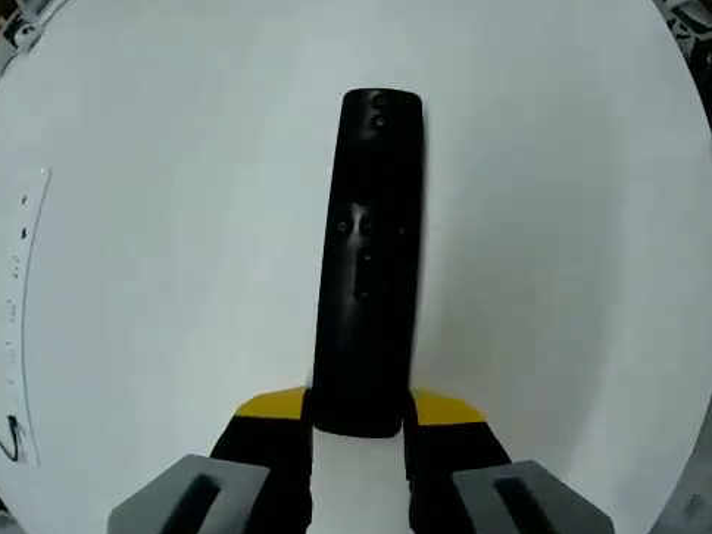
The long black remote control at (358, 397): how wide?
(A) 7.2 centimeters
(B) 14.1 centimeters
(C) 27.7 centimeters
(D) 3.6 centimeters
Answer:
D
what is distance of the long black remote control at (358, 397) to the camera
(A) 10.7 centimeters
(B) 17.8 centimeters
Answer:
A
